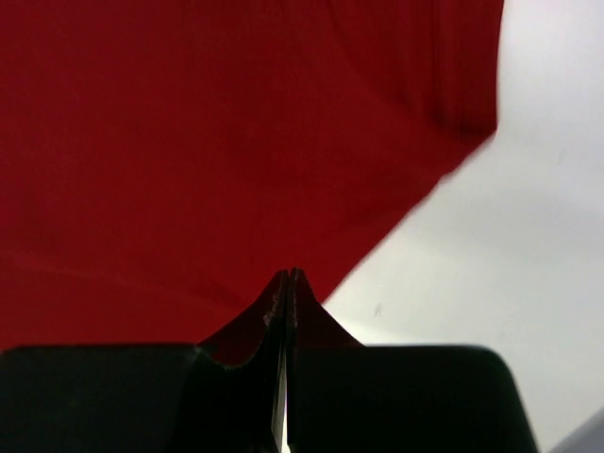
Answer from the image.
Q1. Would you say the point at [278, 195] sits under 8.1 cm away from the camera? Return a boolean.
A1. False

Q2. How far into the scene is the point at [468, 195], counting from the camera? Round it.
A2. I'd estimate 19 cm.

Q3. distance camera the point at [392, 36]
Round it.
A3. Approximately 15 cm.

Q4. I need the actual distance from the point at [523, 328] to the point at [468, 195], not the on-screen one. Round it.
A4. They're about 10 cm apart.

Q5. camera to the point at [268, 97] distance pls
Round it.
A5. I'd estimate 17 cm.

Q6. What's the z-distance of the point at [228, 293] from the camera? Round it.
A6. About 23 cm from the camera.

